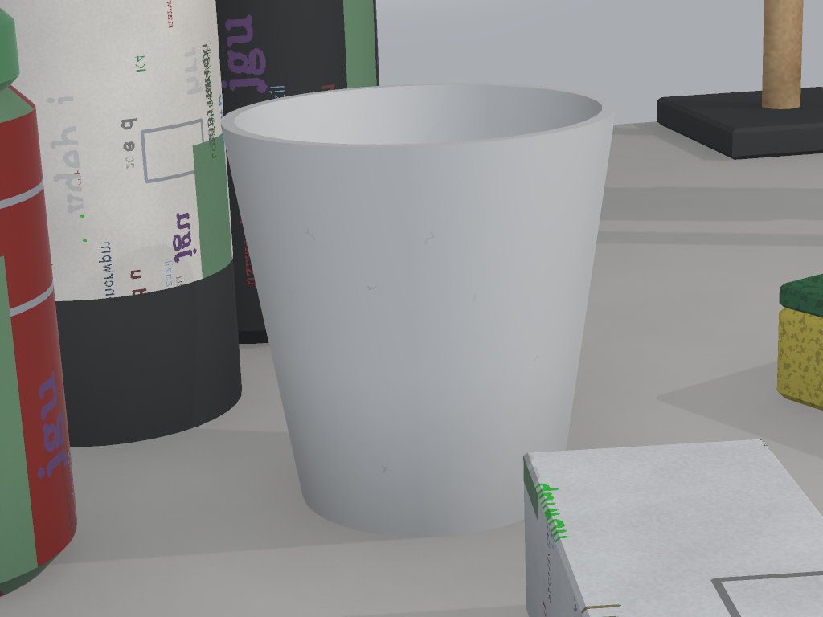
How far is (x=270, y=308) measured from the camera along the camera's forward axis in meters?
0.36

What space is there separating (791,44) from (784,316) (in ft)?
1.33

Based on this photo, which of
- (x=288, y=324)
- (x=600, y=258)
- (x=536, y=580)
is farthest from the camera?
(x=600, y=258)

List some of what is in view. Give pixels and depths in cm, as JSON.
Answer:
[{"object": "cup", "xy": [422, 288], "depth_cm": 34.0}]

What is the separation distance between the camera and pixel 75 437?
429mm

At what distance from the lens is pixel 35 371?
1.105 feet

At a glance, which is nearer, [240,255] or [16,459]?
[16,459]

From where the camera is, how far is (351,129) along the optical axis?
408mm

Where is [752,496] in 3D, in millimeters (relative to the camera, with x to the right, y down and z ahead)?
(61, 34, 293)

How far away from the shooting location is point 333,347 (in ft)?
1.16

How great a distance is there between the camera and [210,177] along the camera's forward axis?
43.4cm

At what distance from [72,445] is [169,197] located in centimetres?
7.0

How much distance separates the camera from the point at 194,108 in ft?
1.39

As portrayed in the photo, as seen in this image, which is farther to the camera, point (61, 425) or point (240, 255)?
point (240, 255)

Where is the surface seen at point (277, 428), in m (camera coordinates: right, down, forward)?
(-0.036, 0.032, 0.437)

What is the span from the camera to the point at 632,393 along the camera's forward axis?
0.46 meters

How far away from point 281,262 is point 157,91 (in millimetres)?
84

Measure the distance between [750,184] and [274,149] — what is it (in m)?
0.42
